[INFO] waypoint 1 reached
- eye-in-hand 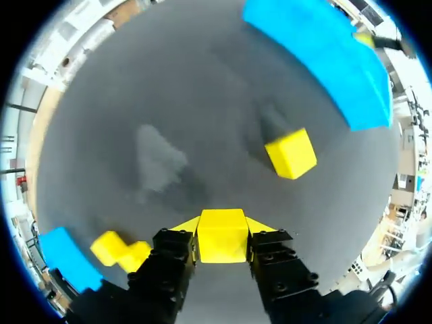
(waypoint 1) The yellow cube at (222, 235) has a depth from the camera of 0.081 metres.
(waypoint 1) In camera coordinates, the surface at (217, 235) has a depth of 0.081 metres.
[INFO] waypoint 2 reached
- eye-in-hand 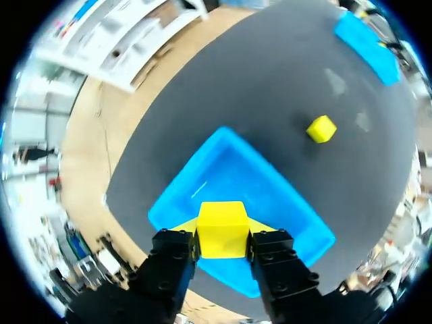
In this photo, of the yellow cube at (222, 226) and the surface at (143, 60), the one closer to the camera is the yellow cube at (222, 226).
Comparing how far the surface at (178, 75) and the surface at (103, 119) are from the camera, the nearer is the surface at (178, 75).
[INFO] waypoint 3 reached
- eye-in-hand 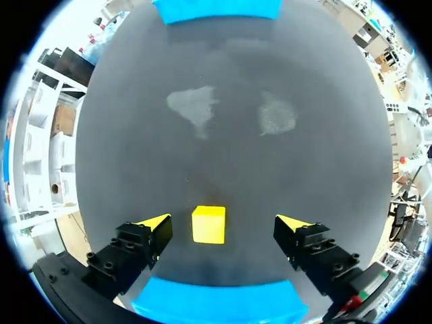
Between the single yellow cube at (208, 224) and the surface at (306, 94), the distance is 0.202 metres.
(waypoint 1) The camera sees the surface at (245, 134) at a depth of 0.132 metres.
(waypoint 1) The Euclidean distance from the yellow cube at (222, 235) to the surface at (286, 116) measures 0.129 metres.
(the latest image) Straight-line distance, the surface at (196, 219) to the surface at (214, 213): 0.019 metres.
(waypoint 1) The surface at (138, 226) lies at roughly 0.128 metres from the camera.
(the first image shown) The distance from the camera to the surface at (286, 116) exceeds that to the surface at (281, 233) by 0.059 metres.
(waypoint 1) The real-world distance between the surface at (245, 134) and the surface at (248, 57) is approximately 0.095 metres.
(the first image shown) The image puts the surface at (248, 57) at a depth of 0.127 metres.
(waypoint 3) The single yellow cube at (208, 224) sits 0.127 metres from the camera.
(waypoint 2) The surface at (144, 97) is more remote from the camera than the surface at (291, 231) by 0.826 metres.
